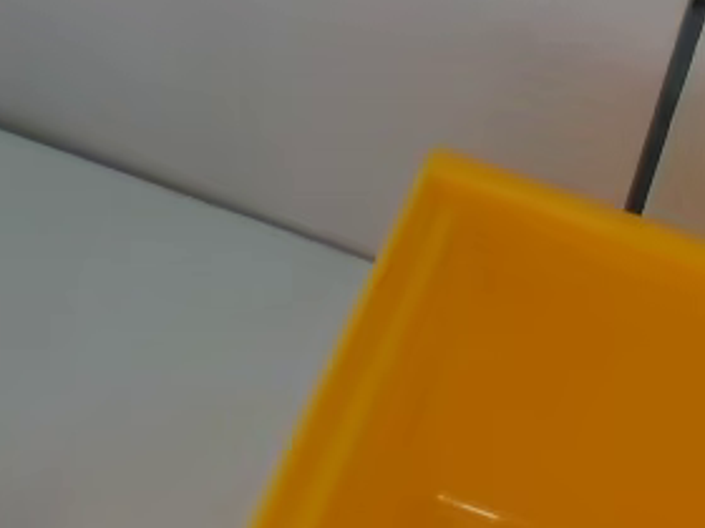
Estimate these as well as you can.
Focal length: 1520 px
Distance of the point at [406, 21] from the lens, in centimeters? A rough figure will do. 39 centimeters
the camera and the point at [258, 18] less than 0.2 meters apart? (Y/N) N
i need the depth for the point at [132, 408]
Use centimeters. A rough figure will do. 42 centimeters
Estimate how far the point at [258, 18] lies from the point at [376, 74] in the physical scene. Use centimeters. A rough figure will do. 4 centimeters
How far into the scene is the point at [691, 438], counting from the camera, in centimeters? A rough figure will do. 36 centimeters
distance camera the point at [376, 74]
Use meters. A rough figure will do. 0.41 meters
